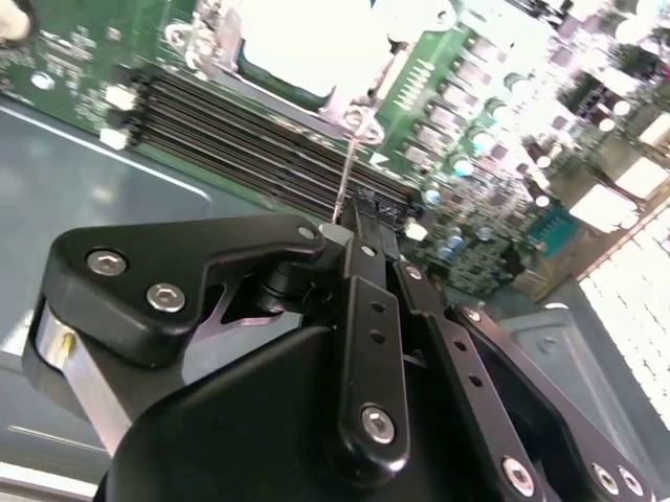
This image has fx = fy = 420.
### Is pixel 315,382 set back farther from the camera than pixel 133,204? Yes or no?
no

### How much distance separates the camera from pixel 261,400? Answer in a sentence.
The distance between the camera and pixel 261,400 comes out to 6.6 centimeters.

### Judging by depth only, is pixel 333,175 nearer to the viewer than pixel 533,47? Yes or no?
no

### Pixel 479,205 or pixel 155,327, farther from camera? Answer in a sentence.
In this photo, of pixel 479,205 and pixel 155,327, the more distant one is pixel 479,205.

